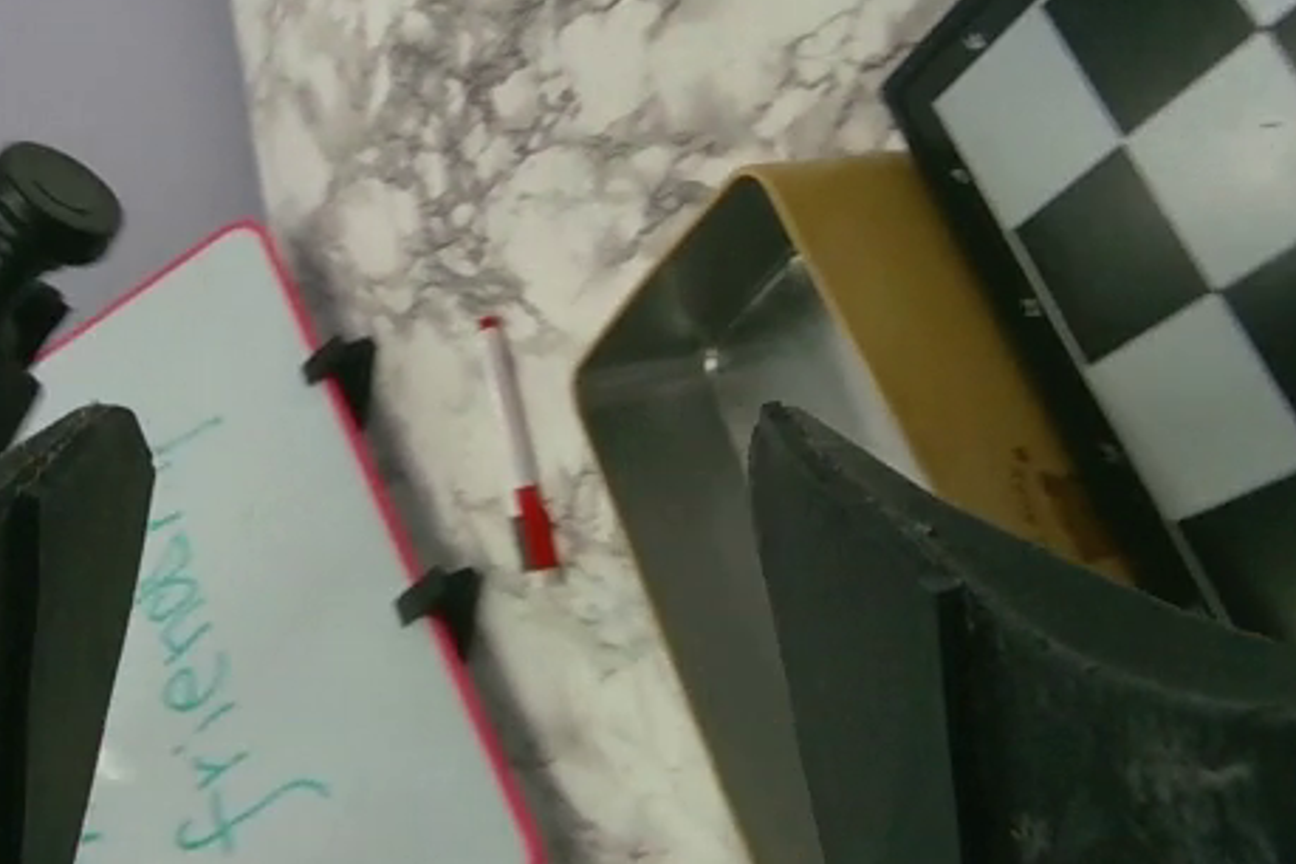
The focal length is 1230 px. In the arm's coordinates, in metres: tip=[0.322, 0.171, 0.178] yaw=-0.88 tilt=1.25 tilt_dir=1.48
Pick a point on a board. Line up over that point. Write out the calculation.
Board: at (1283, 103)
Where the gripper would land: (1225, 331)
Gap right in the picture ≈ 0.008 m
Gap up in the picture ≈ 0.038 m
Picture right, in the arm's axes = (cos(yaw), sin(yaw)) = (cos(-0.88), sin(-0.88)) = (0.637, -0.771)
Picture up, in the arm's axes = (-sin(yaw), cos(yaw)) = (0.771, 0.637)
Move = gap right · picture right + gap up · picture up = 0.008 · (0.637, -0.771) + 0.038 · (0.771, 0.637) = (0.034, 0.018) m
Target = tip + move = (0.322, 0.171) + (0.034, 0.018) = (0.356, 0.189) m
Distance to move = √(0.034² + 0.018²) = 0.038 m
Lined up before the move (within 0.02 m)? 0.038 ≥ 0.02, so no
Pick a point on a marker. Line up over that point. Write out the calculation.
Marker: at (535, 532)
Where the gripper would land: (1225, 331)
Gap right in the picture ≈ -0.287 m
Gap up in the picture ≈ -0.129 m
Picture right, in the arm's axes = (cos(yaw), sin(yaw)) = (cos(-0.88), sin(-0.88)) = (0.637, -0.771)
Picture up, in the arm's axes = (-sin(yaw), cos(yaw)) = (0.771, 0.637)
Move = gap right · picture right + gap up · picture up = -0.287 · (0.637, -0.771) + (-0.129) · (0.771, 0.637) = (-0.282, 0.139) m
Target = tip + move = (0.322, 0.171) + (-0.282, 0.139) = (0.040, 0.310) m
Distance to move = √((-0.282)² + 0.139²) = 0.314 m
Lined up before the move (within 0.02 m)? 0.314 ≥ 0.02, so no
